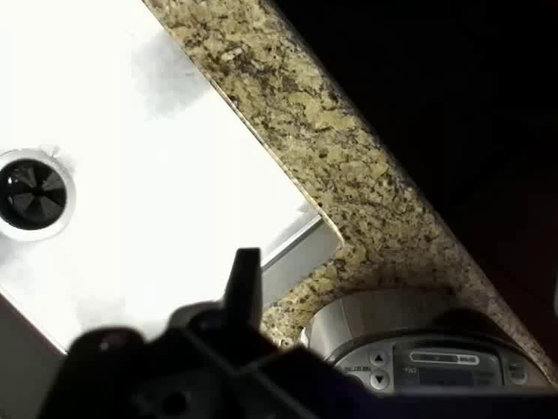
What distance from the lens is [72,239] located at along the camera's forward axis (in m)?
0.705

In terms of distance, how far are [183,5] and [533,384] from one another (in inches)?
17.37

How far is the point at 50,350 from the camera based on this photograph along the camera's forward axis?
0.722m

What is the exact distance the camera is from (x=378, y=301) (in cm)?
51.9

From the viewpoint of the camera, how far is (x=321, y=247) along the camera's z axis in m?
0.611

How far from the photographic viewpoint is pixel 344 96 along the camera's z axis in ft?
1.747

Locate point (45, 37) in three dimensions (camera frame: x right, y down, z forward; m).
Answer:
(-0.270, -0.199, 0.651)

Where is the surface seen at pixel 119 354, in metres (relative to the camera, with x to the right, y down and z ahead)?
(-0.030, 0.027, 0.105)

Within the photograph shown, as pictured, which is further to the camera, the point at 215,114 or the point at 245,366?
the point at 215,114

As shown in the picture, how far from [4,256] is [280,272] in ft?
1.147

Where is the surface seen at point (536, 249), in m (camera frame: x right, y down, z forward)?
(0.452, 0.070, 0.947)

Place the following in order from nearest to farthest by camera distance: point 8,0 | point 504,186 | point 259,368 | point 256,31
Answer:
point 259,368 < point 256,31 < point 8,0 < point 504,186

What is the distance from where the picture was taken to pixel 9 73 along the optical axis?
0.660m

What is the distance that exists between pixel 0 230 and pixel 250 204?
1.020 ft

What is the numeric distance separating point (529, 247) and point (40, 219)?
791mm

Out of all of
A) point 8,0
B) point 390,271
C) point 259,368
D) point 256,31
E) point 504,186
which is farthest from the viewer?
point 504,186

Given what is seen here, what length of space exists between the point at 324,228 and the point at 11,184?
0.398 m

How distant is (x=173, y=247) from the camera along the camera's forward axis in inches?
27.86

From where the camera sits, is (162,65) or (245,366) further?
(162,65)

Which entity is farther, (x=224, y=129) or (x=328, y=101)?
(x=224, y=129)

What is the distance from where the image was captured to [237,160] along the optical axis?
0.688 m

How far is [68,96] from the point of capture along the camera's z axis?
2.192 ft

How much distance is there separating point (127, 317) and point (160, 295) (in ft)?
0.170
